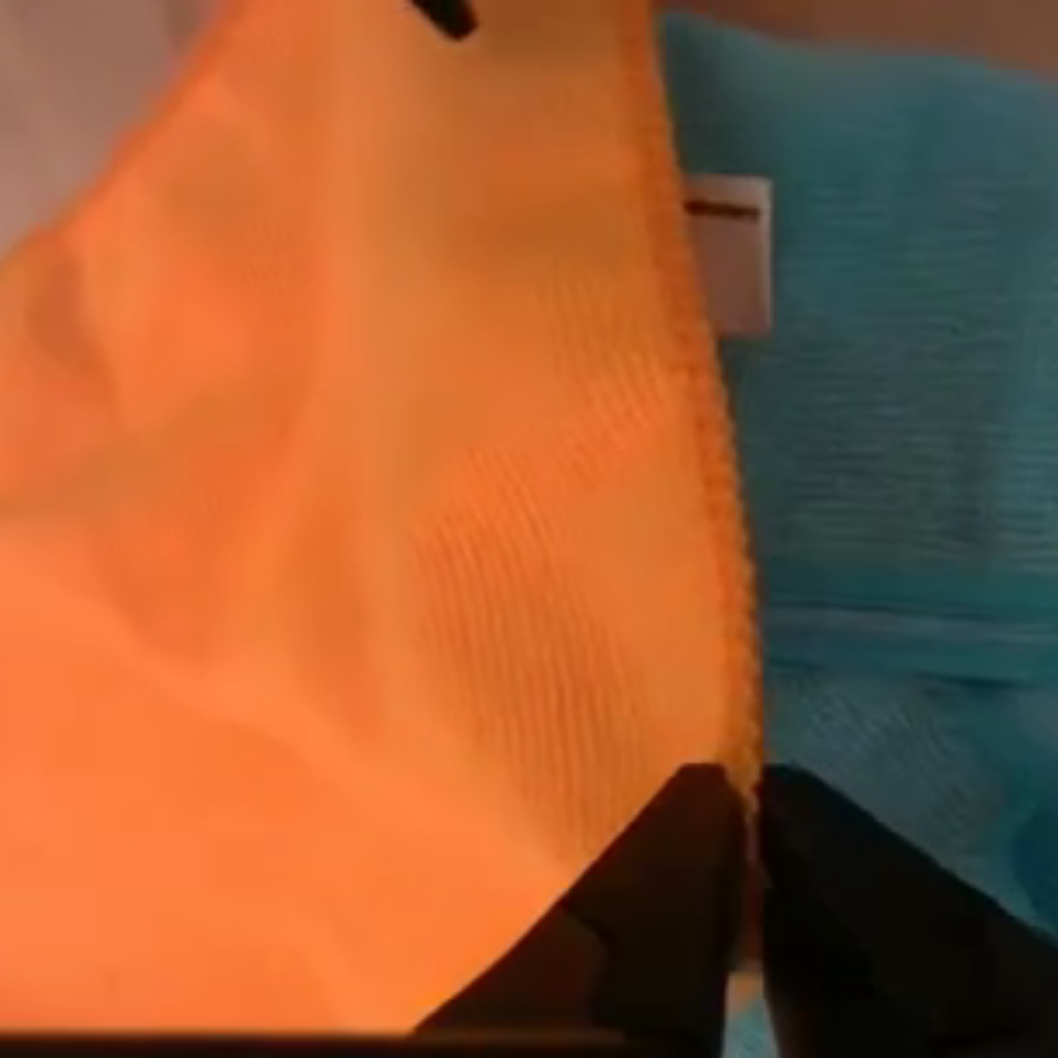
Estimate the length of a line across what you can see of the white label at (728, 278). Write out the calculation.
Actual span ≈ 2.2 cm
Edge pixels: (728, 178), (728, 334)
Span in pixels = 334 − 178 = 156 px
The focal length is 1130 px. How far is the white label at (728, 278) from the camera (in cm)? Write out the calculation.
Distance from the camera = focal length × actual span ÷ span in pixels = 1130 × 2.2 ÷ 156 = 15.9 cm
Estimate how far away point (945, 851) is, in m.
0.160
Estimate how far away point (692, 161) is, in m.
0.165
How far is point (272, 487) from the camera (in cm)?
20.6
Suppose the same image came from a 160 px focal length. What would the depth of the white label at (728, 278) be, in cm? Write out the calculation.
Distance from the camera = focal length × actual span ÷ span in pixels = 160 × 2.2 ÷ 156 = 2.3 cm
